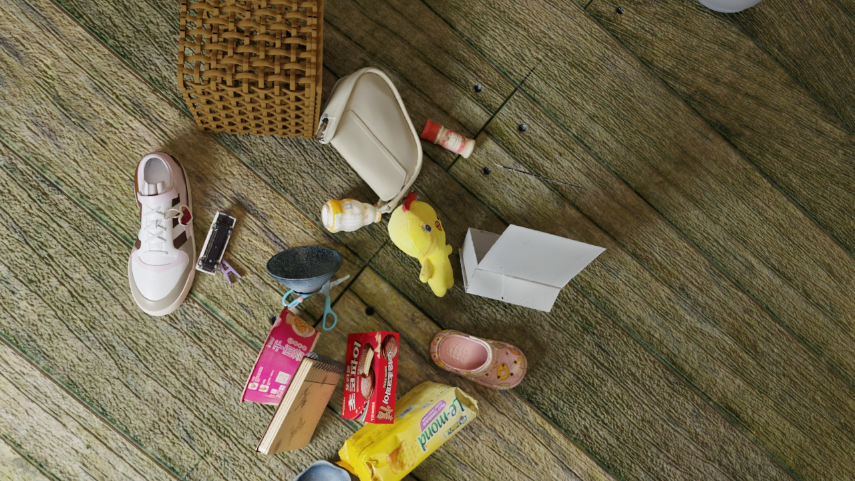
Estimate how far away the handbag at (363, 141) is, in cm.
115.6
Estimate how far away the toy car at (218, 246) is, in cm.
112.0
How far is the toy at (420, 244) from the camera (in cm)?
116.8
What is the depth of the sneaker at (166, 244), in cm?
106.6
